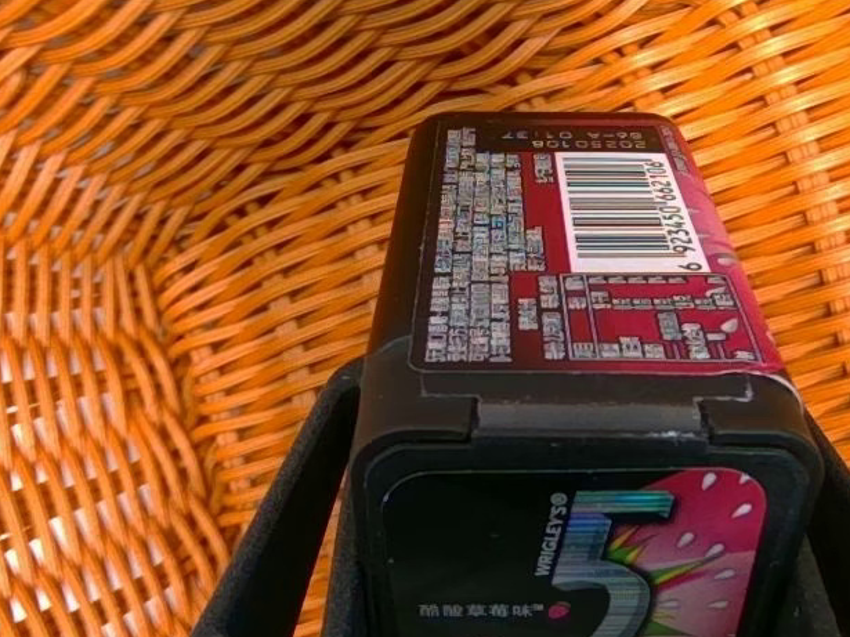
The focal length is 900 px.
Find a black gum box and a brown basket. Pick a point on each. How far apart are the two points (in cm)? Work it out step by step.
Black gum box: at (586, 470), depth ≈ 7.4 cm
Brown basket: at (51, 125), depth ≈ 17.5 cm
Offset across the image ≈ 11.0 cm
Depth offset = 17.5 - 7.4 = 10.1 cm
Straight-line distance = √(offset across the image² + depth offset²) = √(11.0² + 10.1²) = 14.9 cm
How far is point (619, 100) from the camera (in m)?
0.178
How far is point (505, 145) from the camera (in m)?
0.115
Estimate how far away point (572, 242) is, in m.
0.095
